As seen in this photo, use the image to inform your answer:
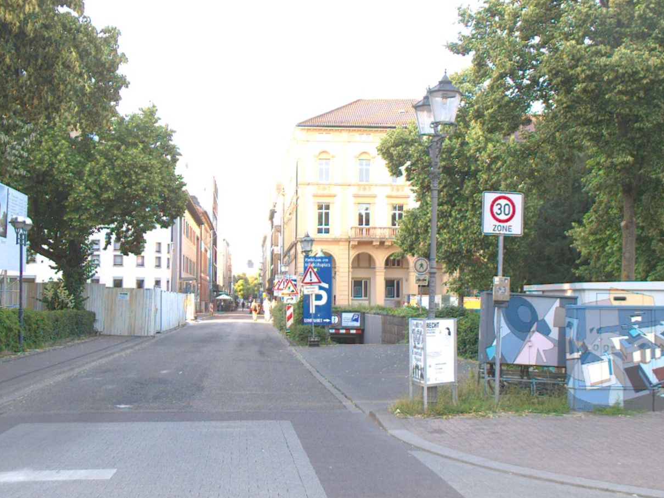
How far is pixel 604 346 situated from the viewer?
12301mm

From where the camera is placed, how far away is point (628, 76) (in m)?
21.9

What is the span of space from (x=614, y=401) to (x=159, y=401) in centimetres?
726

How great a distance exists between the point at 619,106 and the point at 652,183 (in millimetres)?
4314

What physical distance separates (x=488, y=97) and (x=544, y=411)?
14.6 meters

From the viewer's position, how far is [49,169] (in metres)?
32.5

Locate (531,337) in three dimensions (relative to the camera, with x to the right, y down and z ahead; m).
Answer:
(2.98, 1.27, 13.52)

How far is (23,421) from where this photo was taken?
481 inches

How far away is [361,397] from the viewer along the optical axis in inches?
603

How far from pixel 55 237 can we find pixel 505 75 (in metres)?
22.2

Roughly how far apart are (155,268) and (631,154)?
5792 cm

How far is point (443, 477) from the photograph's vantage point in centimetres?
810

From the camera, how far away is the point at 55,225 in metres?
35.2

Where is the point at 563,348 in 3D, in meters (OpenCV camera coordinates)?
(3.45, 1.42, 13.51)

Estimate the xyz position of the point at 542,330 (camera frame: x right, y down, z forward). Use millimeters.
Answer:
(3136, 1152, 13493)

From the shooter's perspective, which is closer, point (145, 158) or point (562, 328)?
point (562, 328)

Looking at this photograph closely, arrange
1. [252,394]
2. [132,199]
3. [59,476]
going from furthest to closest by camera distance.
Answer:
[132,199], [252,394], [59,476]

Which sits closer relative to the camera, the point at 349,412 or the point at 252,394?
the point at 349,412

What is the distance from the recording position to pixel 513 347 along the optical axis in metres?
13.5

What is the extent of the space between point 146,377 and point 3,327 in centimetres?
591

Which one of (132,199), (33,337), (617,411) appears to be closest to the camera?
(617,411)

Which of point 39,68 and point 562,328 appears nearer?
point 39,68

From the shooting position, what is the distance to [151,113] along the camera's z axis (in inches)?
1406
